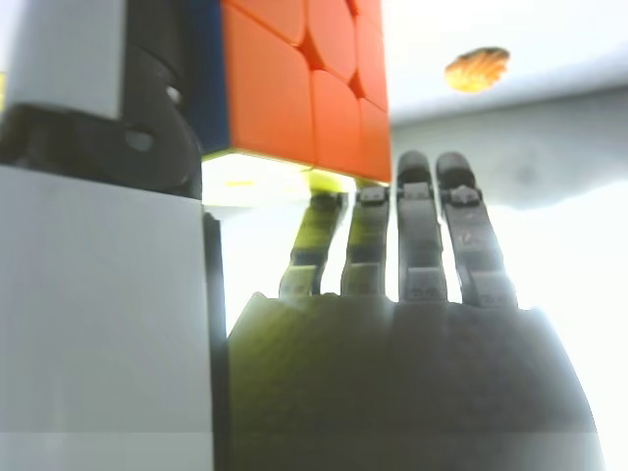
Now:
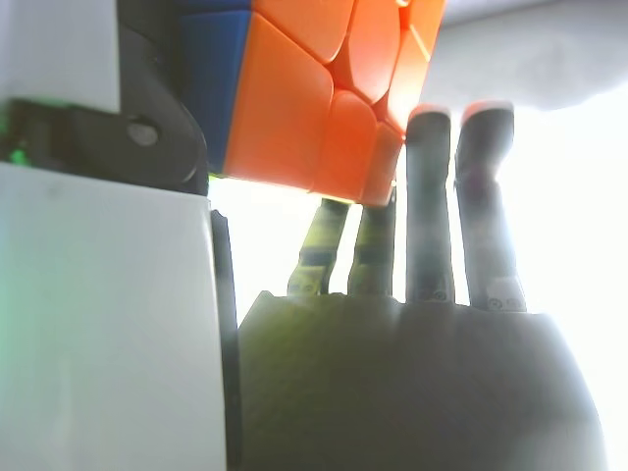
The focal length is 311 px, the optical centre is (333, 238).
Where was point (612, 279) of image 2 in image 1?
[603, 369]
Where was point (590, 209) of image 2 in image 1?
[578, 301]
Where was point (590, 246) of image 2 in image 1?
[580, 337]
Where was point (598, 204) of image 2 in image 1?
[585, 297]
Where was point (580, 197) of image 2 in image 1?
[568, 289]
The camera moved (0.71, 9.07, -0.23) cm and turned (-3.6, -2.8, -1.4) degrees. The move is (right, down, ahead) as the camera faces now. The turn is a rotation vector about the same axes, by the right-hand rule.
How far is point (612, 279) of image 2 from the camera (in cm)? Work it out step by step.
Same point in image 1: (603, 369)
Lens distortion: too large to triangulate
Depth ~ 33.2 cm
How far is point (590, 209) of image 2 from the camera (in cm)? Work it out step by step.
Same point in image 1: (578, 301)
Lens distortion: too large to triangulate
Depth ~ 33.5 cm
